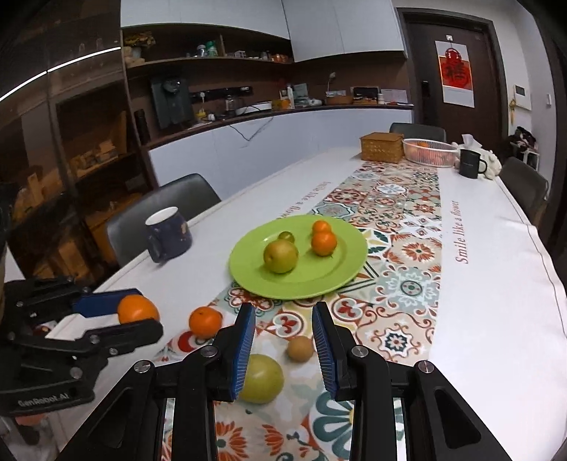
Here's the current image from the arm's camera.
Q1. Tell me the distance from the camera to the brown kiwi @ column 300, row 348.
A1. 20.2 centimeters

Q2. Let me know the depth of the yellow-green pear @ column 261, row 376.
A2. 16.2 centimeters

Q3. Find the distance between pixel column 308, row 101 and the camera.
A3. 194.2 centimeters

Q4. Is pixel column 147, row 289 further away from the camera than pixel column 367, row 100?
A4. nope

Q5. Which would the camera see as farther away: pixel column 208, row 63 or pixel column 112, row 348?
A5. pixel column 208, row 63

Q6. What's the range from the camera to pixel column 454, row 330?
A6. 19.1 centimeters

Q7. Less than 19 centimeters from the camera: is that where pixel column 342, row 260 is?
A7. nope

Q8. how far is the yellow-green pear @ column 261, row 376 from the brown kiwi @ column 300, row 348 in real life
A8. 5.4 centimeters

